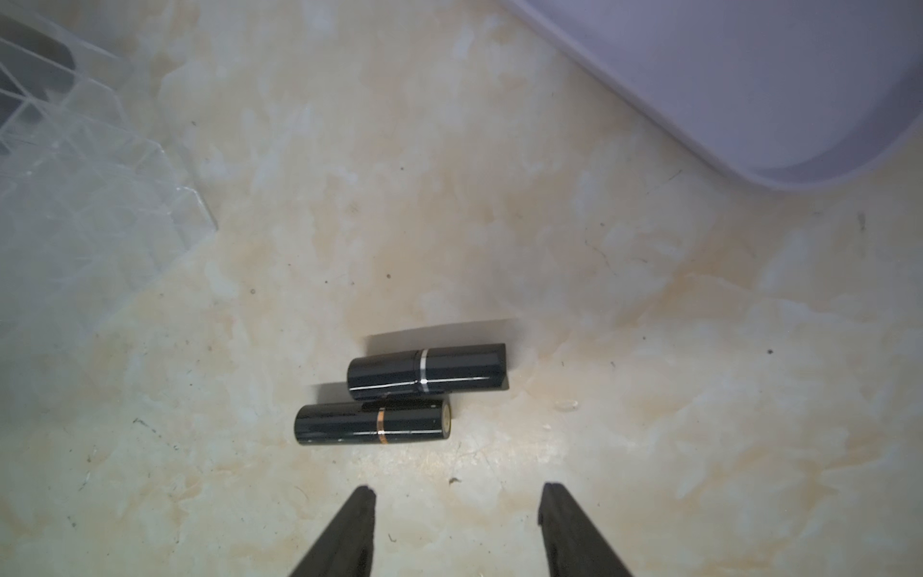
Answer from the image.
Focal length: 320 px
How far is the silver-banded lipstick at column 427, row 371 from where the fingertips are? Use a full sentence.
Measured from the fingertips, the silver-banded lipstick at column 427, row 371 is 5.6 centimeters away.
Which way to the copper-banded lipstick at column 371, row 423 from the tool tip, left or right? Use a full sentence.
Horizontally, the copper-banded lipstick at column 371, row 423 is offset from the gripper to the left.
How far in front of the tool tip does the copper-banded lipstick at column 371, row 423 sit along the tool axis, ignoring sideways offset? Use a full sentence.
The along-axis distance from the fingertips to the copper-banded lipstick at column 371, row 423 works out to 5.1 centimeters.
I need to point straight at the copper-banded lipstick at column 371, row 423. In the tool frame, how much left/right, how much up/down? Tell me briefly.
Shift 4.1 centimeters left and 2.6 centimeters down.
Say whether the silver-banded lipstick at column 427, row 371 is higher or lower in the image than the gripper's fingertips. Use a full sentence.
The silver-banded lipstick at column 427, row 371 is higher in the image.
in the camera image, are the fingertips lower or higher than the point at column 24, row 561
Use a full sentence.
In the camera image, the fingertips appear higher than the point at column 24, row 561.
